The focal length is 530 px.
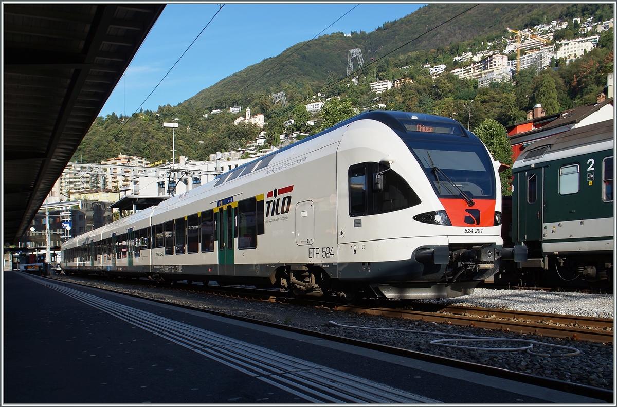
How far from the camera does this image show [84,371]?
18.6 feet

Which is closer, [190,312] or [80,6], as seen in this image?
[80,6]

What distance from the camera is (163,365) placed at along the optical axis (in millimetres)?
5824

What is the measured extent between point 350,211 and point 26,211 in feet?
110

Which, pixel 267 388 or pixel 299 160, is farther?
pixel 299 160

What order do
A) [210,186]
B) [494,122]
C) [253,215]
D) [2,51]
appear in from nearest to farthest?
[2,51] < [253,215] < [210,186] < [494,122]

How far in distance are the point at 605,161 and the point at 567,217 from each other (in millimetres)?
1642

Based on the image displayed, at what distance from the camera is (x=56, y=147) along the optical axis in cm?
1672

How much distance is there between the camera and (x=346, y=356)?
6.04m

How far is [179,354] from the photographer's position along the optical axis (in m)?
6.41

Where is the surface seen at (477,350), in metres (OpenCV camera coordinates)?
(2.02, 1.75, 6.37)

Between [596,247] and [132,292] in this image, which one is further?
[132,292]

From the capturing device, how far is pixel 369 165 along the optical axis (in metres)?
9.43

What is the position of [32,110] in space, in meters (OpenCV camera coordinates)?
(-6.98, -2.36, 13.46)

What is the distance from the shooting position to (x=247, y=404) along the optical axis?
14.1ft

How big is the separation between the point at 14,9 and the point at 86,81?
3.60 metres

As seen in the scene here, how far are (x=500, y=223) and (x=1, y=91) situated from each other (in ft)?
26.5

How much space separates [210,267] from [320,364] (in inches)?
414

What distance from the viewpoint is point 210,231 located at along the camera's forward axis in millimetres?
15758

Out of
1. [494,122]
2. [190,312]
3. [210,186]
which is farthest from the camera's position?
[494,122]

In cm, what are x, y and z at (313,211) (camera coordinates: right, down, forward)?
(10, 16, 1075)

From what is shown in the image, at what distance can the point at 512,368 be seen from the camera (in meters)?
5.59

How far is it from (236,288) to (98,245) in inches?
745
